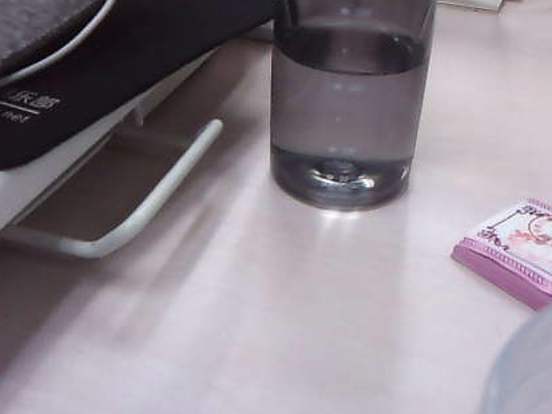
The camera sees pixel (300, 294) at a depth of two hundred thirty-six millimetres.
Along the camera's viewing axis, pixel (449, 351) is two hundred twelve millimetres out.
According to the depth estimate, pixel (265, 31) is four hundred forty-two millimetres from the camera.
